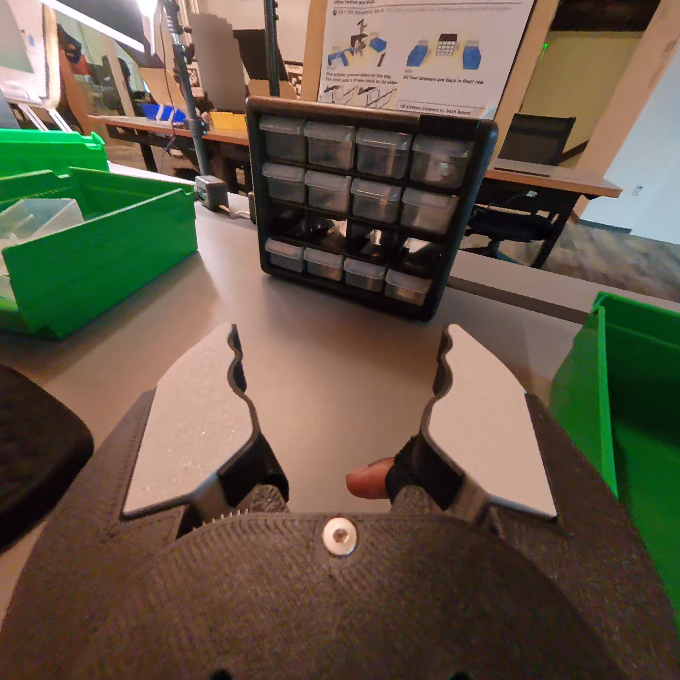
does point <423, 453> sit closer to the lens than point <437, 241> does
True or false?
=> true
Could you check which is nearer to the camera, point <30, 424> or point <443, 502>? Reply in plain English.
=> Of point <30, 424> and point <443, 502>, the shallower in depth is point <443, 502>.
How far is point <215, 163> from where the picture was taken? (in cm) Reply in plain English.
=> The range from the camera to point <215, 163> is 232.9 cm.
